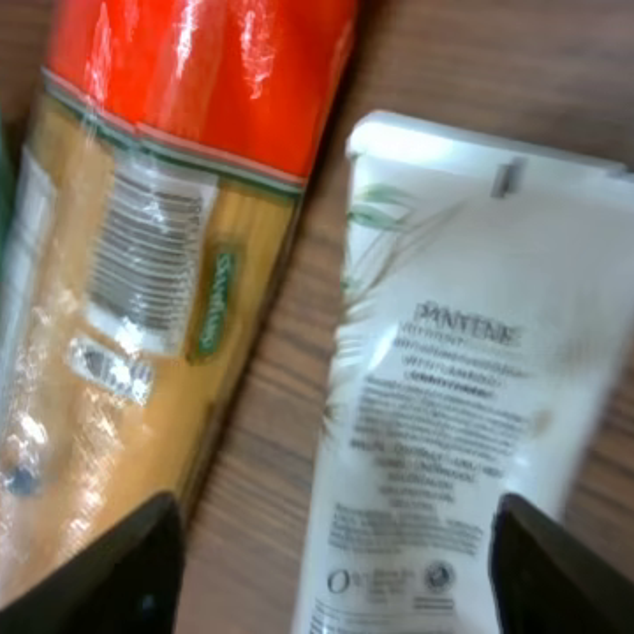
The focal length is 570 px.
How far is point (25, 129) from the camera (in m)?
0.189
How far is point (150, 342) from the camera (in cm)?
14.0
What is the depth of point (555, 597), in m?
0.068
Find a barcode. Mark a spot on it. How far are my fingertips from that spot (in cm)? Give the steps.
Where the fingertips would meet: at (333, 524), depth ≈ 9.5 cm
Barcode: at (150, 243), depth ≈ 13.1 cm
Ahead = object depth − fingertip depth = 13.1 − 9.5 = 3.6 cm
Right of the fingertips ≈ -4.2 cm
Down from the fingertips ≈ -5.1 cm
Distance = √(ahead² + right² + down²) = √(3.6² + (-4.2)² + (-5.1)²) = 7.5 cm
